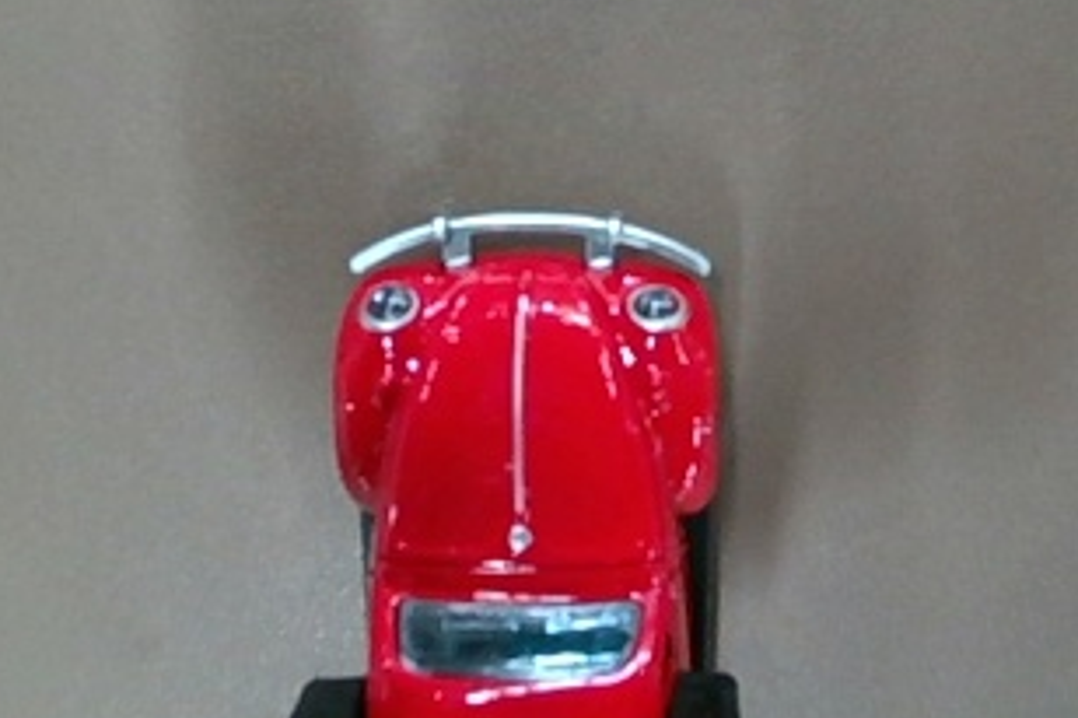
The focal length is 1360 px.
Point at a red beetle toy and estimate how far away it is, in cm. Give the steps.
Pixel: (530, 355)
Opposite edges: (372, 635), (687, 635)
Size in the image = 687 - 372 = 315 px
Real size ≈ 3.3 cm
Depth = focal length * real size / size in the image = 1360 * 3.3 / 315 = 14.2 cm
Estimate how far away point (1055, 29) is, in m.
0.162
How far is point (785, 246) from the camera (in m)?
0.168
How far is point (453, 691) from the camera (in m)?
0.138
